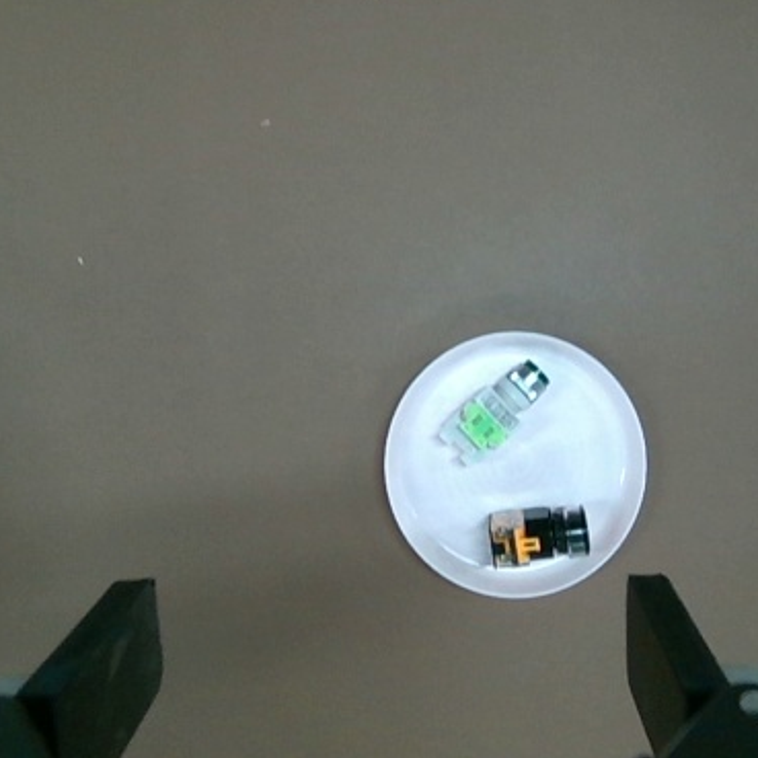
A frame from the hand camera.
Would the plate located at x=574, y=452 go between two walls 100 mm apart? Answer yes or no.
No.

